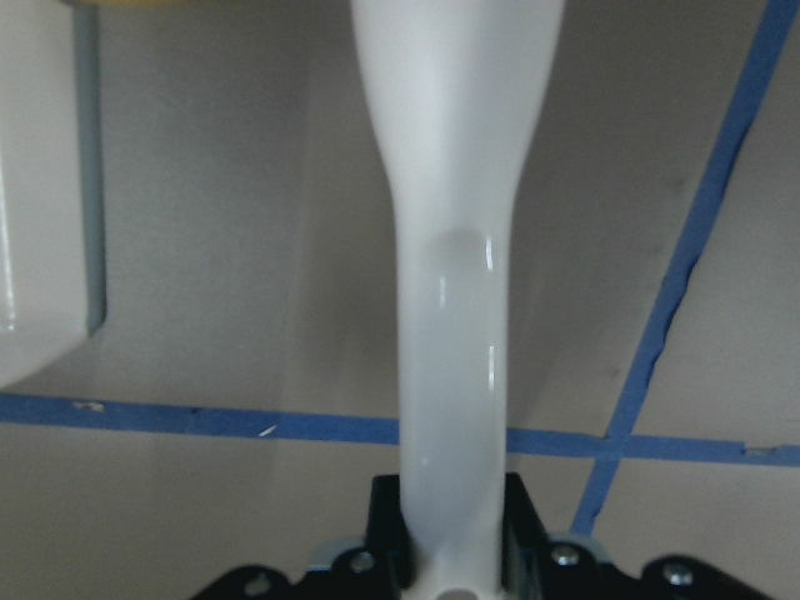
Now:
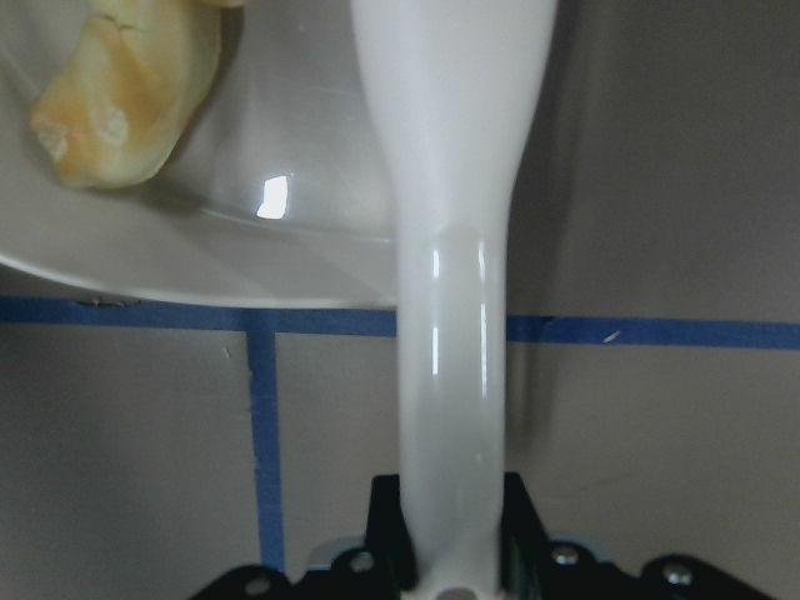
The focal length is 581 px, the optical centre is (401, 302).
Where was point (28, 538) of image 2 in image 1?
out of view
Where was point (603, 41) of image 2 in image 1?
[236, 115]
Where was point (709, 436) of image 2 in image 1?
hidden
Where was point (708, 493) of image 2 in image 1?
hidden
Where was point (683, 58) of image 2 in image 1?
[329, 145]
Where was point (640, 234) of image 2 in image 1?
[293, 325]
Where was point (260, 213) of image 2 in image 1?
out of view
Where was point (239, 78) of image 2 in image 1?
out of view
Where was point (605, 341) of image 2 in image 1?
[264, 435]
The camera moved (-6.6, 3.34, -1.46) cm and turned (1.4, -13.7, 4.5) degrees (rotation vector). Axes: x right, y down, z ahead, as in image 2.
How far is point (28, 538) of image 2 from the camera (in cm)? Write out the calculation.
Match in image 1: out of view, so can't triangulate
Depth by eye ~ 24.0 cm
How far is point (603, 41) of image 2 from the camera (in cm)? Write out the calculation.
Match in image 1: (236, 115)
Lens distortion: small
Without the rotation = (236, 115) rotated by (-1.4, 13.7, -4.5) degrees = (367, 145)
Disparity in x = 367 - 603 = -236 px
Pixels from centre = 367 - 401 = -34 px
Depth = (focal length * move right - pixels from centre * move ahead) / disparity = (581 * (-6.6) - (-34) * (-1.46)) / (-236) = (-3834.6 - 49.64) / (-236) = -3884.24 / (-236) = 16.5 cm
